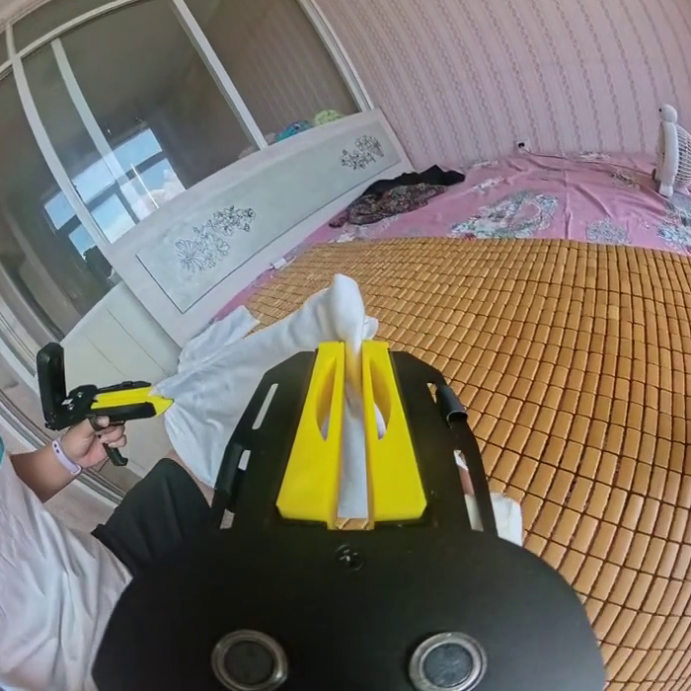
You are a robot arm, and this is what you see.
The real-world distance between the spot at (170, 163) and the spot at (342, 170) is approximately 1.012 metres.
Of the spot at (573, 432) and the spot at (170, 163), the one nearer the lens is the spot at (573, 432).
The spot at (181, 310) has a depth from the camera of 1.148 metres.
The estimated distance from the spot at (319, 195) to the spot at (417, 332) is 1.255 metres.
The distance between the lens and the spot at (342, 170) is 1.502 metres.
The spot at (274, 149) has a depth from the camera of 1.249 metres.
